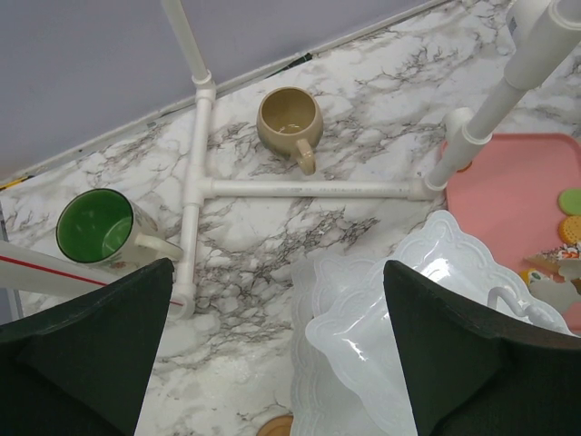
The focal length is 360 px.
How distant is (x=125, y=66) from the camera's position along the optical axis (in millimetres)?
536

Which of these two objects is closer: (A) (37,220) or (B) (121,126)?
(A) (37,220)

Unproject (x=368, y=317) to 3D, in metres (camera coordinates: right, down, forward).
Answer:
(0.053, 0.067, 0.252)

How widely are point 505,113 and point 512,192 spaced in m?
0.247

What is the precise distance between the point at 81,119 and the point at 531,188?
73.4 cm

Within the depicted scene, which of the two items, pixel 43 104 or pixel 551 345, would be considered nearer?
pixel 551 345

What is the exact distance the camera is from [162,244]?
463 mm

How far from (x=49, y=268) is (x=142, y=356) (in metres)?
0.154

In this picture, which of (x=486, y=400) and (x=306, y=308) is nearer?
(x=486, y=400)

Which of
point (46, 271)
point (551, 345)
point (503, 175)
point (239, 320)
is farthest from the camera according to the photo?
point (503, 175)

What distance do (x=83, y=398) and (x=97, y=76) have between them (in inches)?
22.48

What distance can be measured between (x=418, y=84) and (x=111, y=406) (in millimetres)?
661

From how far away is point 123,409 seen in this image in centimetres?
10.7

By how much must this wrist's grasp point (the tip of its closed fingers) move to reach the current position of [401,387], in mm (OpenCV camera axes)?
(81, 95, 94)

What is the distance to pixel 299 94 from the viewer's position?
532mm

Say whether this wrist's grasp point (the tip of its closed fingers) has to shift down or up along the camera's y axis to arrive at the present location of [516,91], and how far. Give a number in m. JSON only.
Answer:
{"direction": "up", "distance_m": 0.136}

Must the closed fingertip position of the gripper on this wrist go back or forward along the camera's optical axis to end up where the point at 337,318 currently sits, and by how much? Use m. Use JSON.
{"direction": "forward", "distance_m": 0.106}

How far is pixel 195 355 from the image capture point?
0.500 metres

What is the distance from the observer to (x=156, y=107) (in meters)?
0.636

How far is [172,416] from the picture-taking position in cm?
47.7

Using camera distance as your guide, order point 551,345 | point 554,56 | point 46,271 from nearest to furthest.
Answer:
1. point 551,345
2. point 46,271
3. point 554,56

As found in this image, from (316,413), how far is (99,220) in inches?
15.03

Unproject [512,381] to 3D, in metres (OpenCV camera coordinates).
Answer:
(0.039, 0.028, 0.063)

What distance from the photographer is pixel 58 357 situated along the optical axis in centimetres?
7.7

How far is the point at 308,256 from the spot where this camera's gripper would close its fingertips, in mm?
390

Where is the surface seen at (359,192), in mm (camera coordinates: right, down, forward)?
(100, -46, 542)

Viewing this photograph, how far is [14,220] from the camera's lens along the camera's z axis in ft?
1.909
